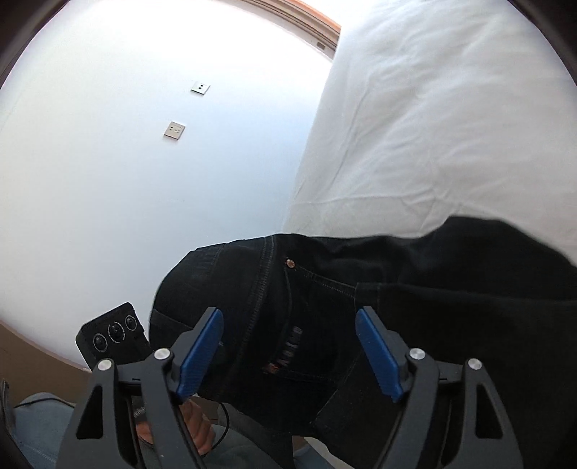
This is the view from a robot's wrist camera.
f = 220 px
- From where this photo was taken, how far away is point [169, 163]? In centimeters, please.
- 96.5 centimeters.
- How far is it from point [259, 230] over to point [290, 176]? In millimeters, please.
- 408 millimeters.
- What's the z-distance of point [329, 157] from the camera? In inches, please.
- 14.7 inches.
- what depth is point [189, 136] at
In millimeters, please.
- 1001 millimeters.
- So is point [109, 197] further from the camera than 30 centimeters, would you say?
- Yes.
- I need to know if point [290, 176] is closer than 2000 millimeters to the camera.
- Yes.
